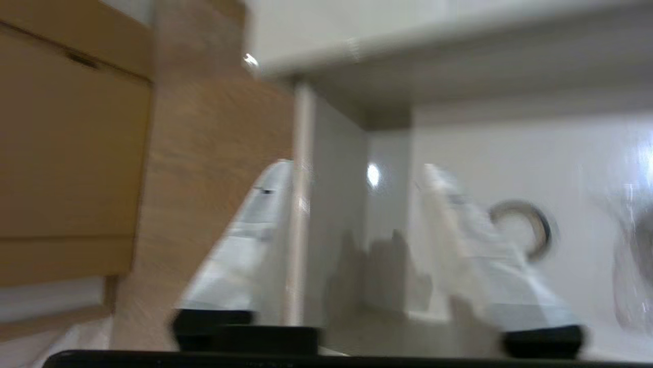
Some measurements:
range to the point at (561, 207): 36.0 cm
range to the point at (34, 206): 113.3 cm
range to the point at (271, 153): 109.4 cm
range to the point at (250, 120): 115.7 cm
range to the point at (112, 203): 134.8 cm
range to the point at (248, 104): 117.1 cm
